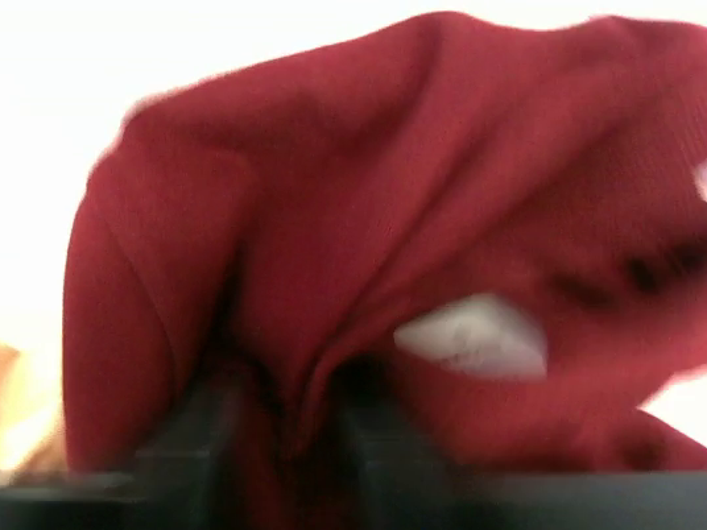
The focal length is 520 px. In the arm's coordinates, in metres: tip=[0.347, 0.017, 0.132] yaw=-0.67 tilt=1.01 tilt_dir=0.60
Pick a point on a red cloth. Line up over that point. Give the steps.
Red cloth: pixel (277, 211)
Going straight down, the gripper lands at: (289, 387)
Gap right in the image ≈ -0.018 m
Gap up in the image ≈ 0.042 m
Image right, in the arm's axes = (cos(yaw), sin(yaw)) = (cos(-0.67), sin(-0.67)) = (0.784, -0.621)
Image up, in the arm's axes = (-sin(yaw), cos(yaw)) = (0.621, 0.784)
Move = gap right × image right + gap up × image up = -0.018 × (0.784, -0.621) + 0.042 × (0.621, 0.784) = (0.012, 0.044) m
New position = tip + move = (0.347, 0.017) + (0.012, 0.044) = (0.359, 0.061) m
Distance to move = √(0.012² + 0.044²) = 0.046 m
Lined up to begin with (within 0.02 m)? 0.046 ≥ 0.02, so no
